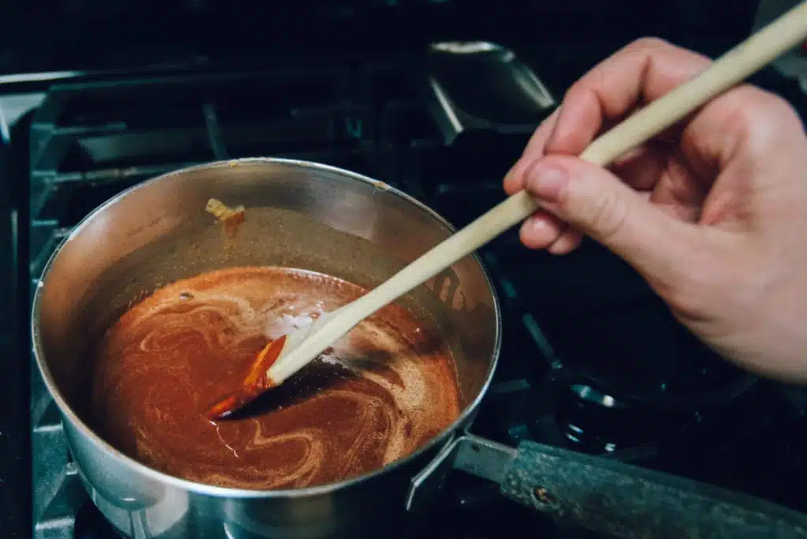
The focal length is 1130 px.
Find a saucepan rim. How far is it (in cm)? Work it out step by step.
Pixel: (234, 491)
Edges: (34, 345), (499, 348)
Size in pixels = sqrt((499 - 34)^2 + (348 - 345)^2) = 465 px
Physical size: about 16.8 cm
Depth = focal length * physical size / size in pixels = 1130 * 16.8 / 465 = 40.8 cm
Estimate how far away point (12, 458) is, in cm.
46.6
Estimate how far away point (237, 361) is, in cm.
54.5
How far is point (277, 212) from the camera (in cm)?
56.8
